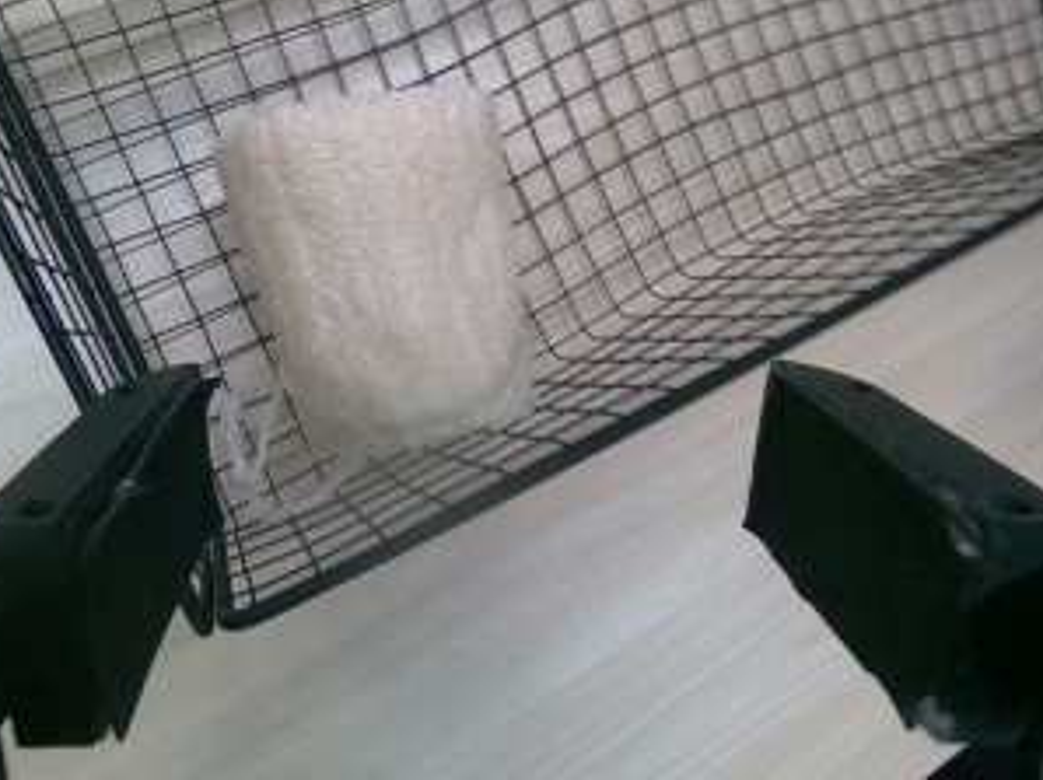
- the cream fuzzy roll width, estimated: 0.054 m
